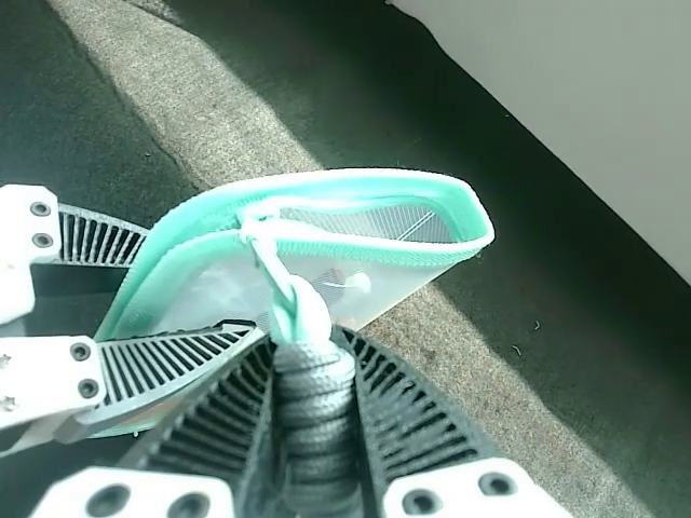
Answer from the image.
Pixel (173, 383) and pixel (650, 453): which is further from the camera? Pixel (650, 453).
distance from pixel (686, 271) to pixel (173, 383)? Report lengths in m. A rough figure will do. Roughly 0.46 m in a straight line.
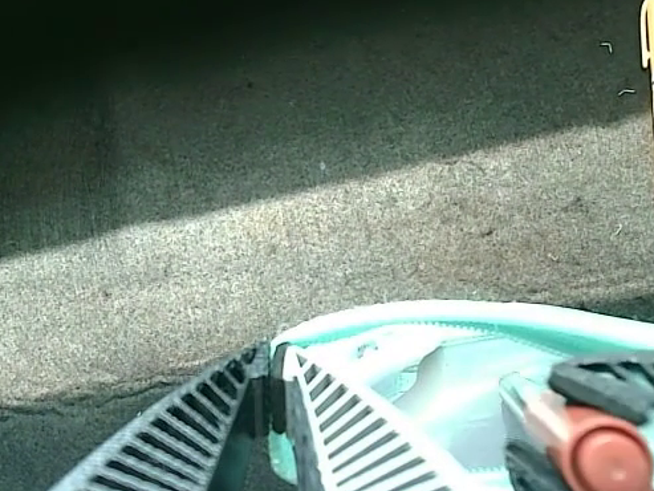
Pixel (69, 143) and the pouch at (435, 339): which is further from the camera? Pixel (69, 143).
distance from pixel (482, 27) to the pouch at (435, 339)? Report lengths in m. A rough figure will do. Roughly 0.18 m in a straight line.
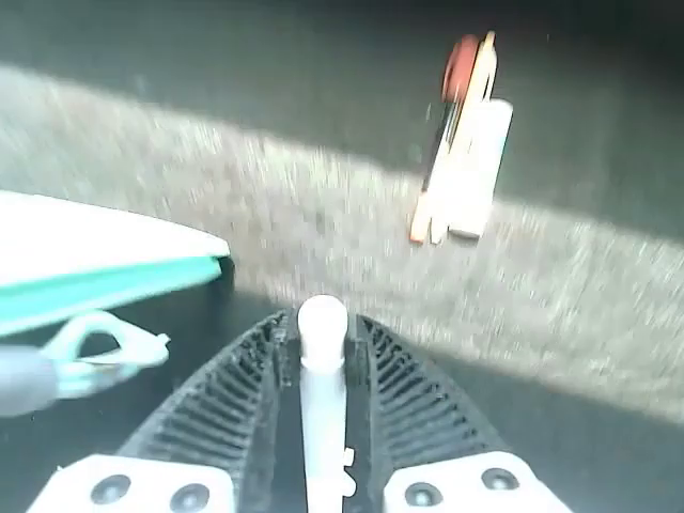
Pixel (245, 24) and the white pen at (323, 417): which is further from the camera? Pixel (245, 24).
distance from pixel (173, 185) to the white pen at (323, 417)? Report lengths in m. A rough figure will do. Roughly 0.21 m in a straight line.
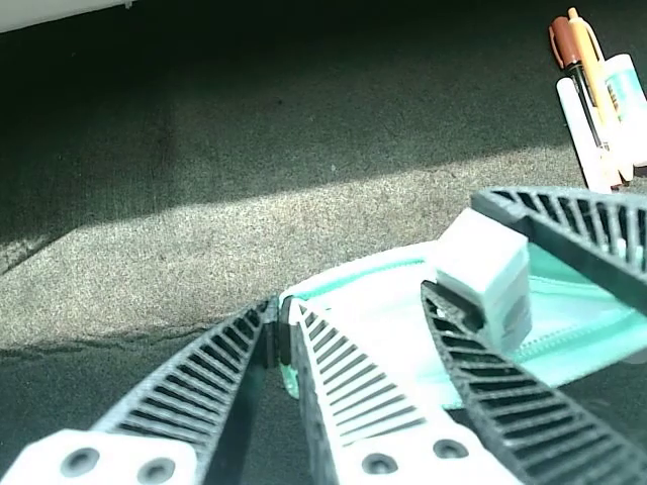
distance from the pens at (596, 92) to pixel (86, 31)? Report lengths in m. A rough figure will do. Roughly 0.32 m in a straight line.
